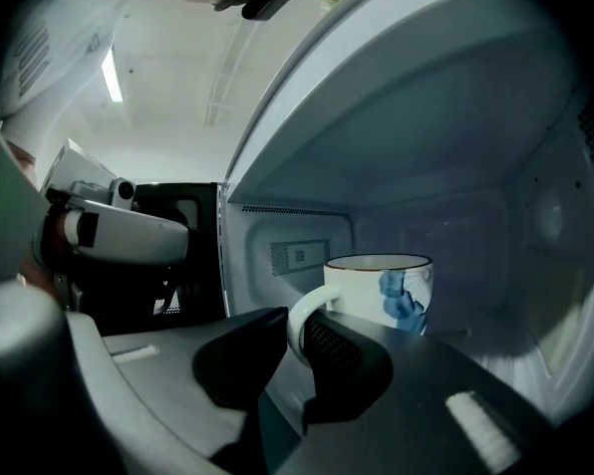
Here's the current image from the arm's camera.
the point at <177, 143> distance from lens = 224.0 cm
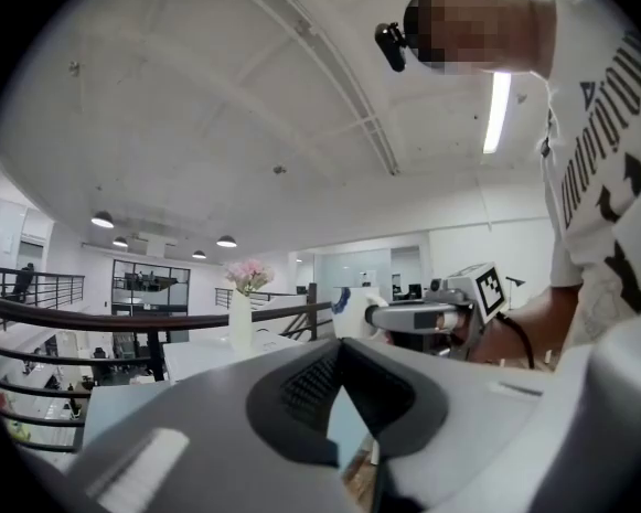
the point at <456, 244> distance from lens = 224.7 cm
